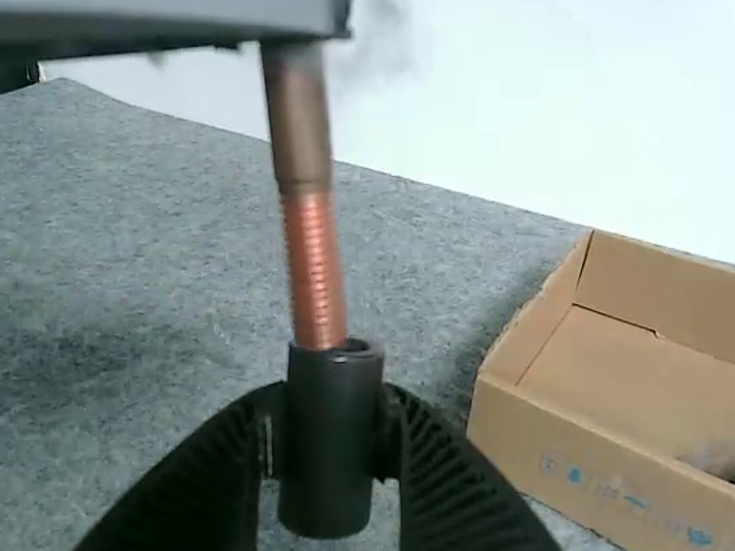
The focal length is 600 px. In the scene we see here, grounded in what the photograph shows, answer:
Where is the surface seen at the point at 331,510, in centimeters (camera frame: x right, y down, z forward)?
(-0.7, 4.4, 11.4)

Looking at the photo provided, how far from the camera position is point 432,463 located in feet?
0.323

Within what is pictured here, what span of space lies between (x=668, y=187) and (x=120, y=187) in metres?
0.410

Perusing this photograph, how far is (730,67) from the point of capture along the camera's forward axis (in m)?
0.375

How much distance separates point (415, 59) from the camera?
1.553 feet

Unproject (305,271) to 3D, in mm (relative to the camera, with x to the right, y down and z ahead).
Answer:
(-11, -1, 110)

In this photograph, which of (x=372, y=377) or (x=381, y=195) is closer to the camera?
(x=372, y=377)

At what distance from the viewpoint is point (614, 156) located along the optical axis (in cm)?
43.4

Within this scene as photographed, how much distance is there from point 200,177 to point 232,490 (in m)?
0.445

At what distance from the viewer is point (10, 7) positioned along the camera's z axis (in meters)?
0.057

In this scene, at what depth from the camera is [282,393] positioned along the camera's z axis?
0.385 feet

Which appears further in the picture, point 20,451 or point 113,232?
point 113,232

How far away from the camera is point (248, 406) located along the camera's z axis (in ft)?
0.364

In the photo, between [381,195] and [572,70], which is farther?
[381,195]

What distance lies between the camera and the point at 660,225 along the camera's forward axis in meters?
0.441

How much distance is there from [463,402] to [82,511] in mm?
172

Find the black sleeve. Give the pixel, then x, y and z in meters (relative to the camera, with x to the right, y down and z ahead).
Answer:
[327,451], at (-0.007, 0.033, 0.111)

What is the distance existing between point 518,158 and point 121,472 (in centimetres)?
35.4
